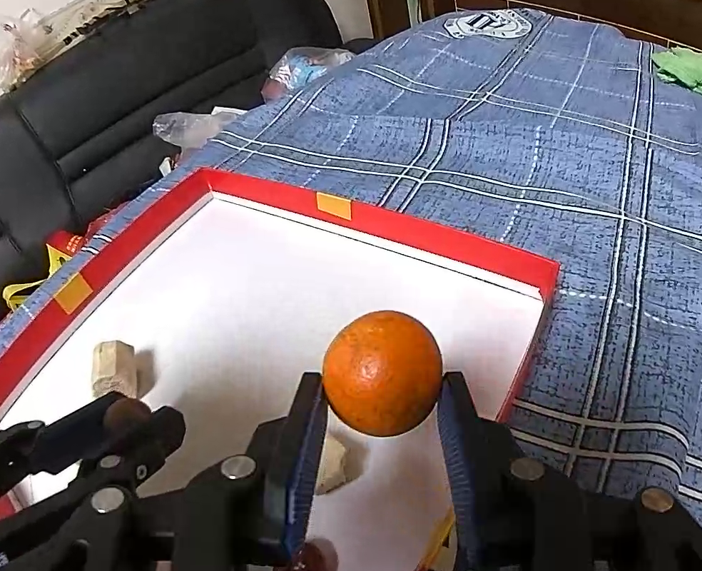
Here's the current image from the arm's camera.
- distance to the black sofa near 112,119 minus distance to the desk near 633,233: 653 millimeters
- foreground pick, point 416,312 vs the green cloth near 697,69: Point 416,312
- greater camera distance (point 25,92, point 426,213): Point 25,92
- true distance point 319,160 to point 416,312: 172 millimeters
